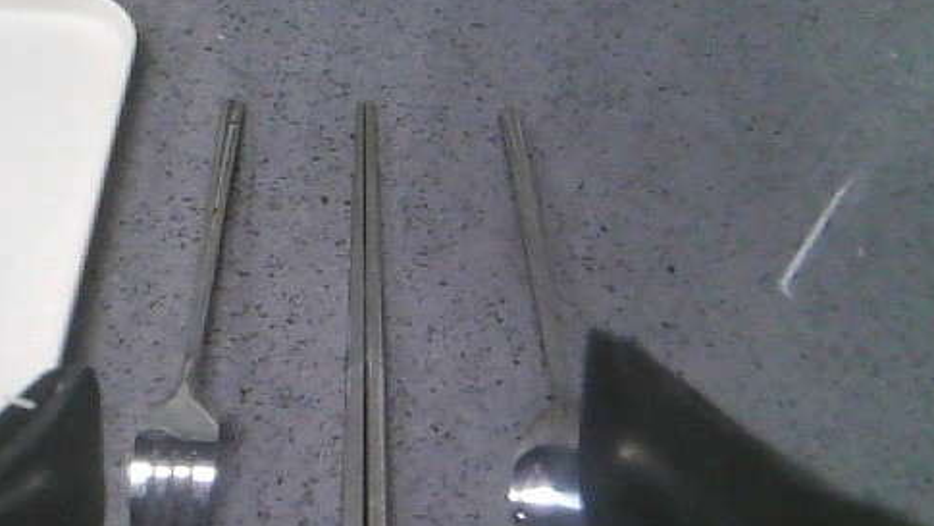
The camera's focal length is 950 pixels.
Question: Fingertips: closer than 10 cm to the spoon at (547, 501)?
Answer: no

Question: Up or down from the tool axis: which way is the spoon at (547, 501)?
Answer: down

